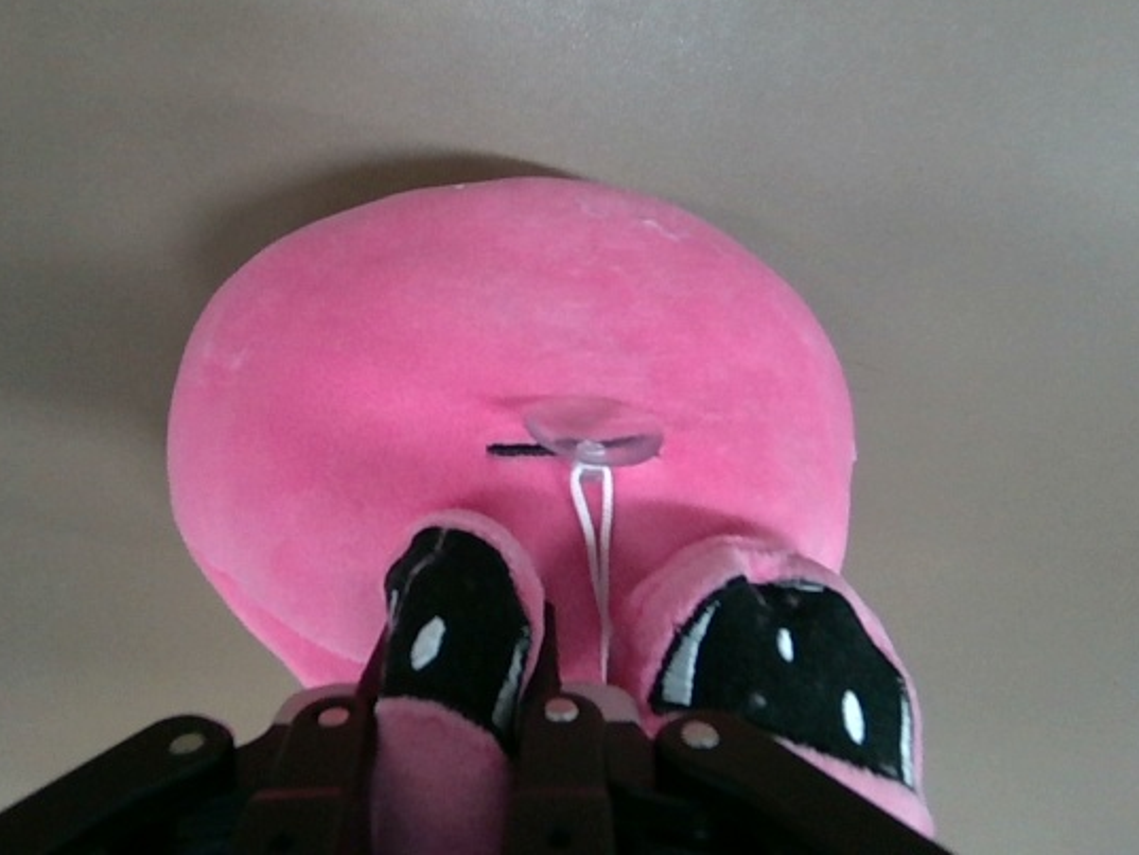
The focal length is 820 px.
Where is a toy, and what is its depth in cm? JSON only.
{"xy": [474, 404], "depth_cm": 19.5}
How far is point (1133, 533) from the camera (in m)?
0.39
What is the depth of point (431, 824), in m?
0.10
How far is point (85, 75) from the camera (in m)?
0.23
